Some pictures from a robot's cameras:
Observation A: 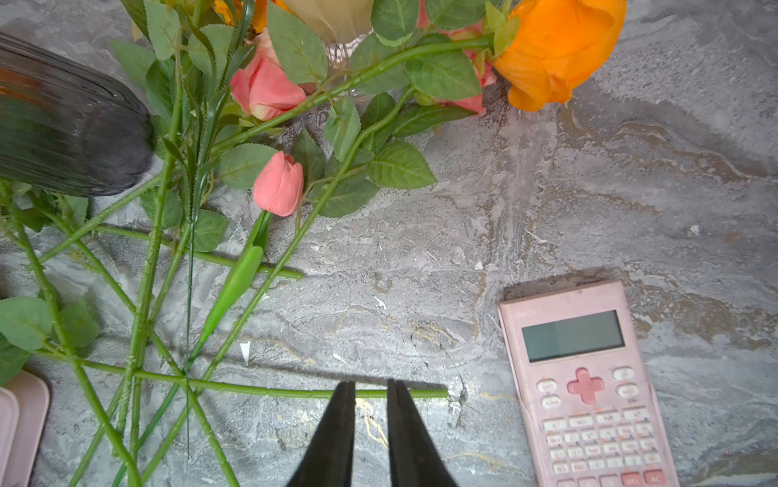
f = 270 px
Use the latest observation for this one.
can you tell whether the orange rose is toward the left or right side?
right
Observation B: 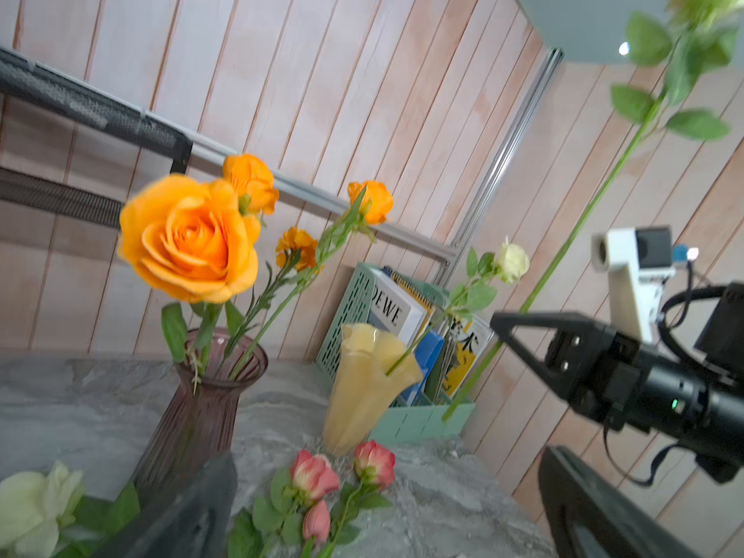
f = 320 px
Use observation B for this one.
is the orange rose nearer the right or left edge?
left
